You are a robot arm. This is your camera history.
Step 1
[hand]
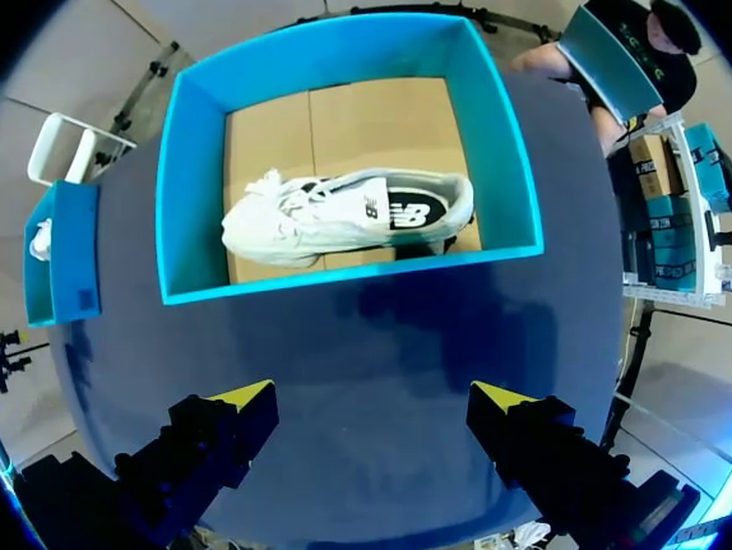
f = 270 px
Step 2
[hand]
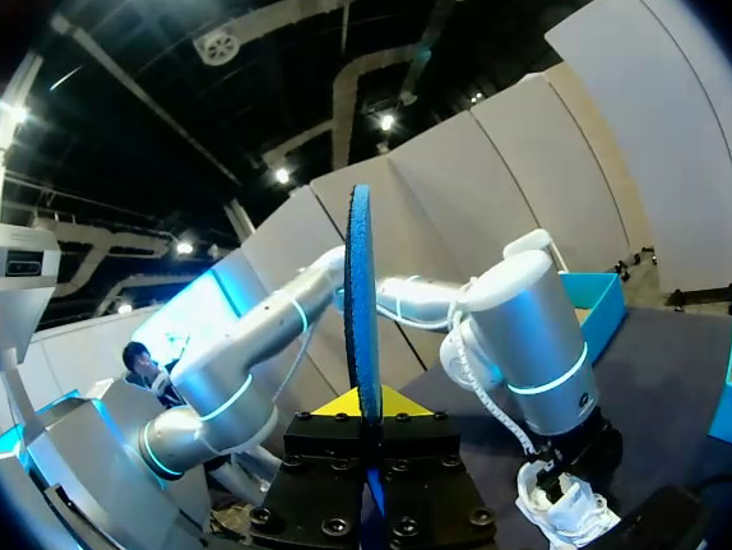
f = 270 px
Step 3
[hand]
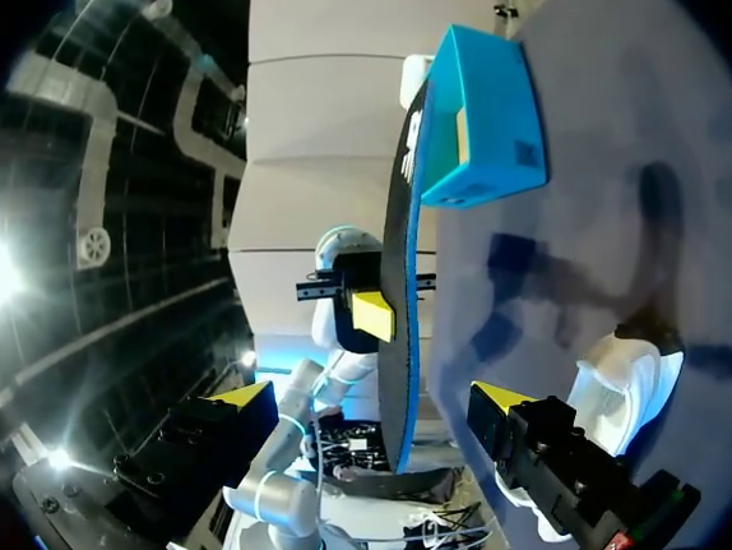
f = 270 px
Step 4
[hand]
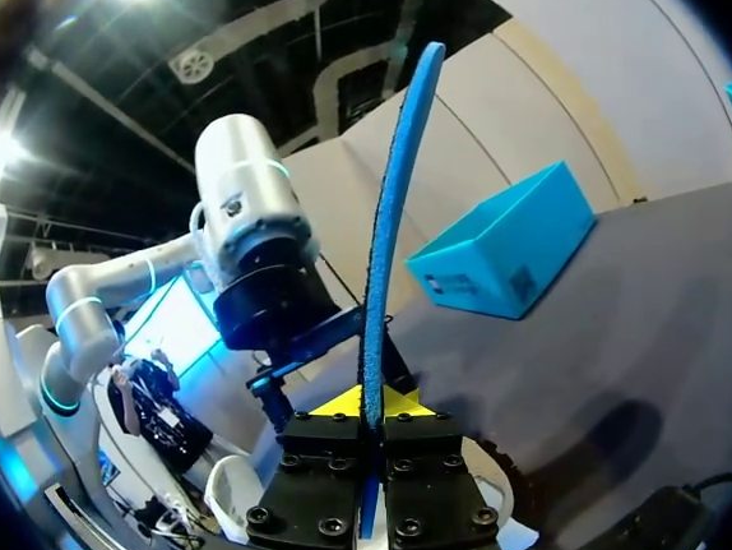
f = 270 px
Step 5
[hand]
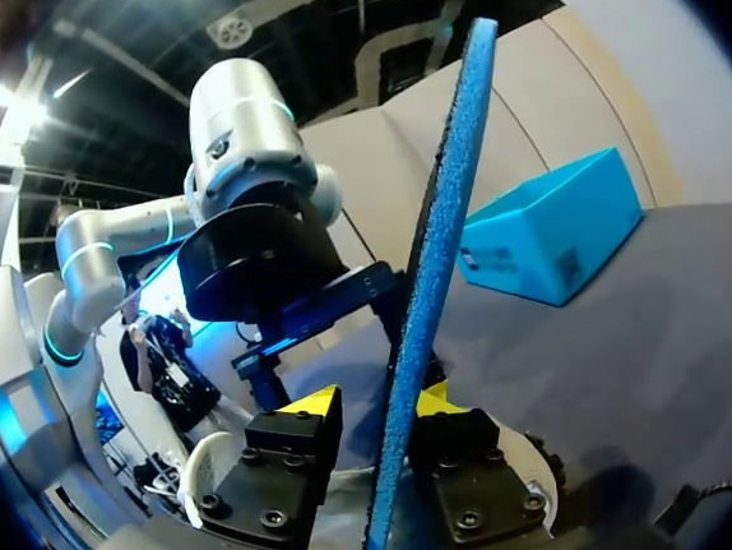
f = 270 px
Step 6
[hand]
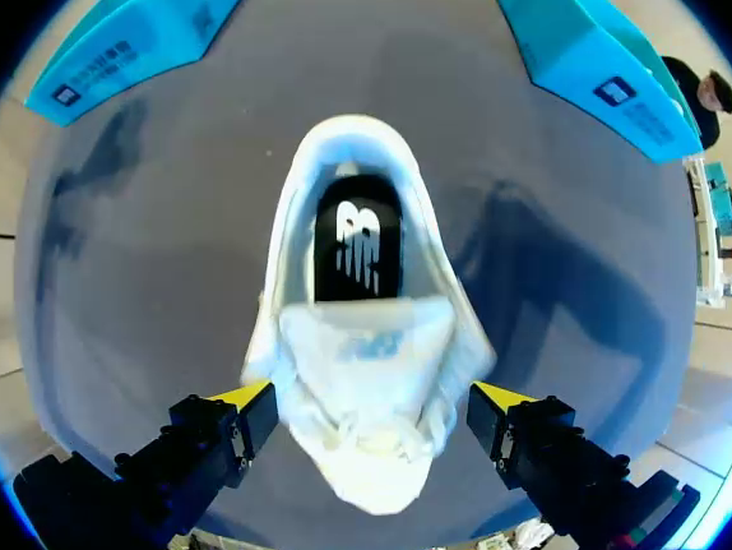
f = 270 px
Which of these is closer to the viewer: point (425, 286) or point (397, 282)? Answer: It's point (425, 286).
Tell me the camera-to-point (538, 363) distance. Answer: About 0.227 m.
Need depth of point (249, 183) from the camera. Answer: Maybe 0.208 m.
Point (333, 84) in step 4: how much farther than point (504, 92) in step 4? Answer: Point (333, 84) in step 4 is farther by 2.540 m.
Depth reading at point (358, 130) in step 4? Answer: 1.895 m or so.
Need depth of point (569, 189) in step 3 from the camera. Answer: Close to 0.281 m.
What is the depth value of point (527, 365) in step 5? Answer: Close to 0.244 m.
